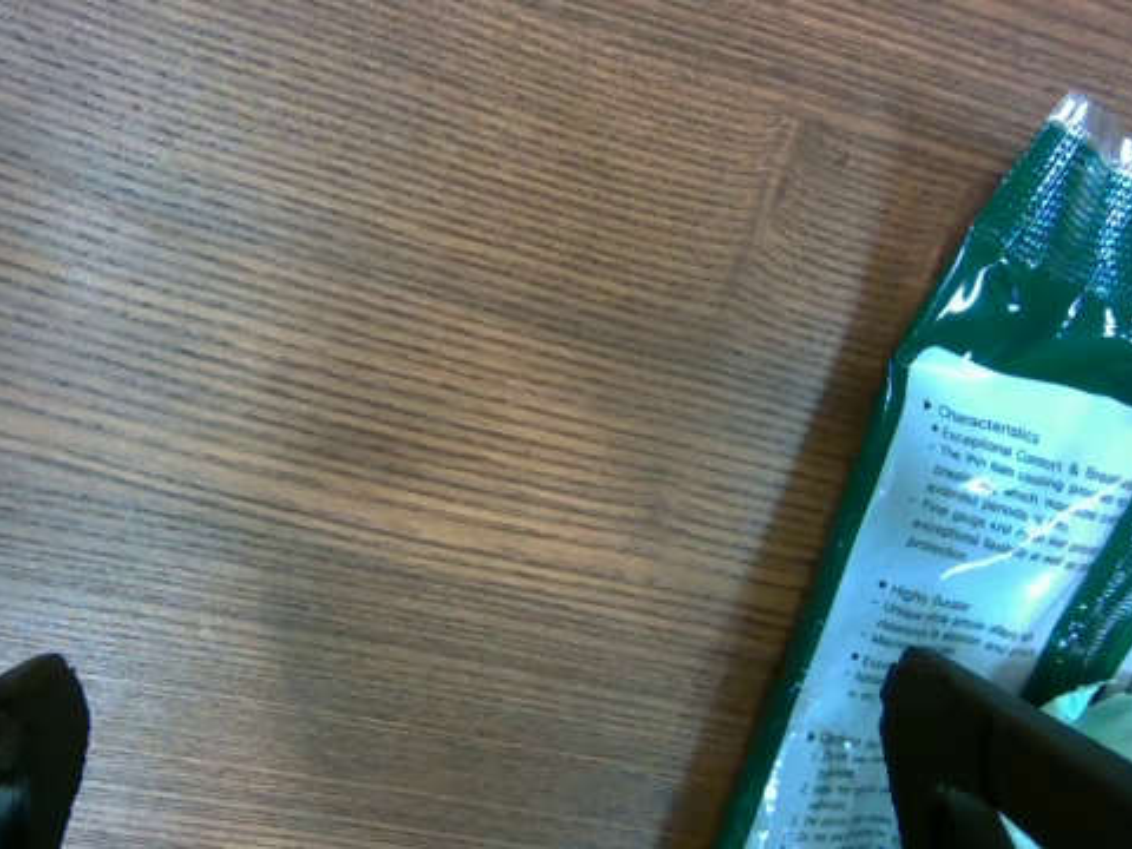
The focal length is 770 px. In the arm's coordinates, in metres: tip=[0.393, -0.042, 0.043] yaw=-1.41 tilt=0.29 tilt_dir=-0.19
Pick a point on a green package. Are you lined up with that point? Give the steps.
Green package: pixel (1031, 553)
Spot straight below the gripper: (451, 552)
Gap right in the image ≈ 0.112 m
Gap up in the image ≈ 0.001 m
Image right, in the arm's axes = (cos(yaw), sin(yaw)) = (cos(-1.41), sin(-1.41)) = (0.160, -0.987)
Image up, in the arm's axes = (-sin(yaw), cos(yaw)) = (0.987, 0.160)
Move = gap right × image right + gap up × image up = 0.112 × (0.160, -0.987) + 0.001 × (0.987, 0.160) = (0.019, -0.110) m
Goal = tip + move = (0.393, -0.042) + (0.019, -0.110) = (0.412, -0.152) m
Distance to move = √(0.019² + (-0.110)²) = 0.112 m
Lined up (within 0.02 m)? 0.112 ≥ 0.02, so no
